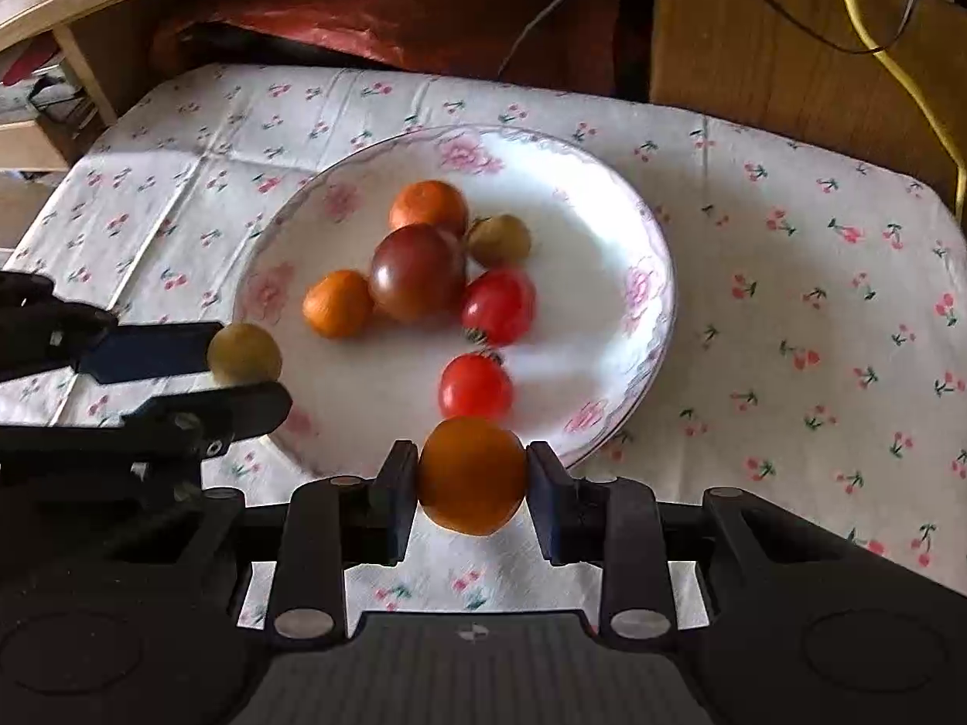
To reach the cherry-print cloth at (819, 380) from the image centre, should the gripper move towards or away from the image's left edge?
away from
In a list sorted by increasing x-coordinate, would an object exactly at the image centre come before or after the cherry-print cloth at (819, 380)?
before
